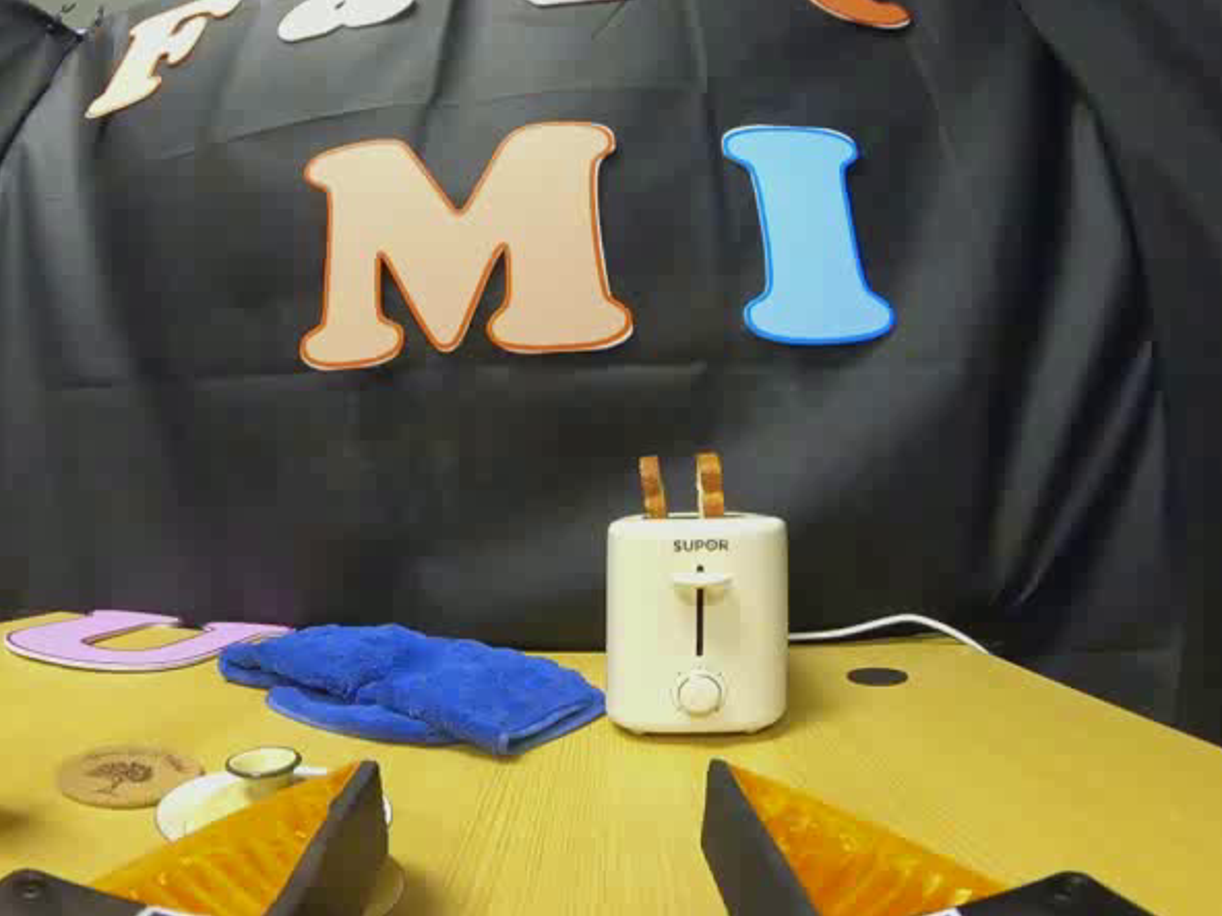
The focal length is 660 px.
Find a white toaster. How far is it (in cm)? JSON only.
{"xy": [697, 619], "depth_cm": 44.3}
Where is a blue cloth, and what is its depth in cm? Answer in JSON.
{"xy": [408, 685], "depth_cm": 49.4}
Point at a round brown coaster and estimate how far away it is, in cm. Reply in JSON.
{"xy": [127, 776], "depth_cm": 31.3}
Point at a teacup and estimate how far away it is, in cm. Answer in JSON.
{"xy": [259, 776], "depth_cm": 19.7}
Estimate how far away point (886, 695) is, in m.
0.50
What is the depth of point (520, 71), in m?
0.72
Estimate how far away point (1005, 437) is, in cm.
64.7
